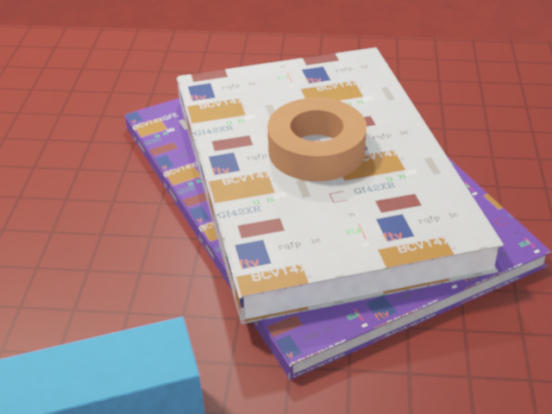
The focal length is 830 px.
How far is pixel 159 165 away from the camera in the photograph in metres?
0.535

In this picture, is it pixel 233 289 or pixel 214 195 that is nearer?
pixel 233 289

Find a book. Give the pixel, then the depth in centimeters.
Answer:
(338, 221), 46.0 centimeters

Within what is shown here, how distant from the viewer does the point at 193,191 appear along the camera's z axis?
1.690 feet

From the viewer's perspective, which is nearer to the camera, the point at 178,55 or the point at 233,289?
the point at 233,289

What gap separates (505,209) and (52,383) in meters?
0.294

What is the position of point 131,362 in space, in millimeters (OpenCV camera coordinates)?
(-64, 69, 370)

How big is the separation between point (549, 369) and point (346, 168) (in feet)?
0.519

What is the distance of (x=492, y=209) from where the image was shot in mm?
496

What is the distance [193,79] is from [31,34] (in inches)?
7.61

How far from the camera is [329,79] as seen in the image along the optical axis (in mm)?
567

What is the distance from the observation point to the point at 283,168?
49.0cm

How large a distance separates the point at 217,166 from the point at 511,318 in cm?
19.0

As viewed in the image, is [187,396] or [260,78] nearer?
[187,396]

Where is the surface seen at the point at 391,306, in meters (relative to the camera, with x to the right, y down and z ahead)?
(0.061, 0.053, 0.440)

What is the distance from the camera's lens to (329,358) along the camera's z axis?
16.91 inches

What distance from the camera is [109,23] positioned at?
7.104ft

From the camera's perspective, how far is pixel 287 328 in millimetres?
431
